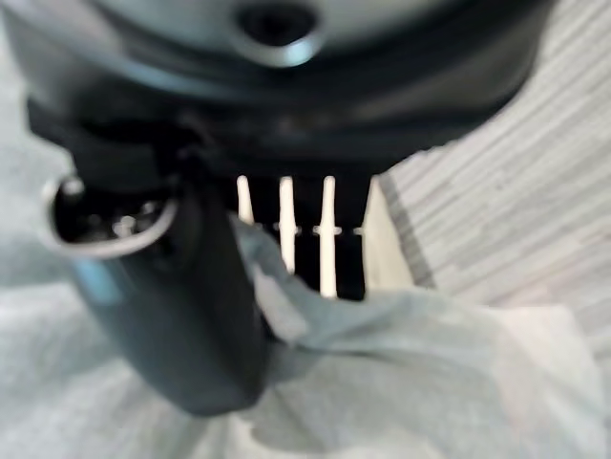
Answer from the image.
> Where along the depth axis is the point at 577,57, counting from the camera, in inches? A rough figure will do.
26 in.
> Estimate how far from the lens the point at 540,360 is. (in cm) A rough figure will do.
12 cm.
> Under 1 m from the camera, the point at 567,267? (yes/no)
Yes.
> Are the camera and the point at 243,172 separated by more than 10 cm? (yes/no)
No.
